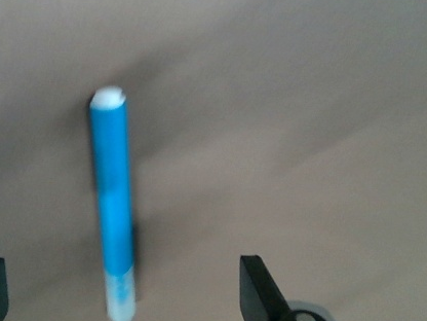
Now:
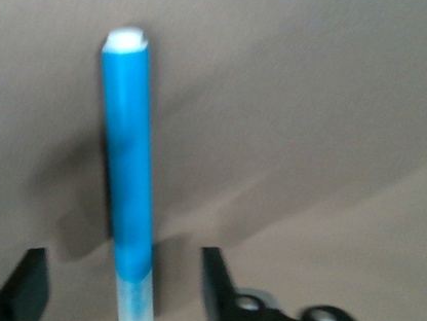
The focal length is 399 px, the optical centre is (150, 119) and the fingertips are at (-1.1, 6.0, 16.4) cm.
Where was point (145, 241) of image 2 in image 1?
[127, 246]
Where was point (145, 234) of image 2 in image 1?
[127, 241]
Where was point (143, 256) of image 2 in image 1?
[125, 257]
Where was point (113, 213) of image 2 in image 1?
[101, 225]
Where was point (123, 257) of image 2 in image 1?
[109, 257]
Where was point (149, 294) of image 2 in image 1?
[131, 282]
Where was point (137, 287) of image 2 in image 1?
[121, 279]
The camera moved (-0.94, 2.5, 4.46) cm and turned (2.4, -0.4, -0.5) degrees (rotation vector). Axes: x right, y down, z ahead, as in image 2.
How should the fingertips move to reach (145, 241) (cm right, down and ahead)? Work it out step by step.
Same point in image 1: (127, 246)
Lens distortion: small
Corrected for the turn = (127, 246) rotated by (-2.4, 0.4, 0.5) degrees = (128, 264)
Disparity in y = 264 - 241 = 23 px
Pixels from centre = 264 - 119 = 145 px
Depth = (focal length · move down - pixels from centre · move ahead) / disparity = (399 · 2.5 - 145 · 4.46) / 23 = (997.5 - 646.7) / 23 = 350.8 / 23 = 15.3 cm
Right of the camera = (x - centre x) · depth / focal length = (145 - 150) · 15.3 / 399 = -0.2 cm
Down from the camera = (y - centre y) · depth / focal length = (241 - 119) · 15.3 / 399 = 4.7 cm
From the fingertips = (right, down, depth) - fingertips = (-0.2, 4.7, 15.3) - (-1.1, 6.0, 16.4) = (0.9, -1.3, -1.1) cm
If I closed now, would that point be between the fingertips? maybe
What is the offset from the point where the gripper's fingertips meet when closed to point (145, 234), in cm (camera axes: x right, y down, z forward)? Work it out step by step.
Same point in image 1: (127, 241)
Lens distortion: small
Corrected for the turn = (127, 241) rotated by (-2.4, 0.4, 0.5) degrees = (128, 259)
Disparity in y = 259 - 234 = 25 px
Pixels from centre = 259 - 119 = 140 px
Depth = (focal length · move down - pixels from centre · move ahead) / disparity = (399 · 2.5 - 140 · 4.46) / 25 = (997.5 - 624.4) / 25 = 373.1 / 25 = 14.9 cm
Right of the camera = (x - centre x) · depth / focal length = (145 - 150) · 14.9 / 399 = -0.2 cm
Down from the camera = (y - centre y) · depth / focal length = (234 - 119) · 14.9 / 399 = 4.3 cm
From the fingertips = (right, down, depth) - fingertips = (-0.2, 4.3, 14.9) - (-1.1, 6.0, 16.4) = (0.9, -1.7, -1.5) cm
If I closed now, would that point be between the fingertips? no
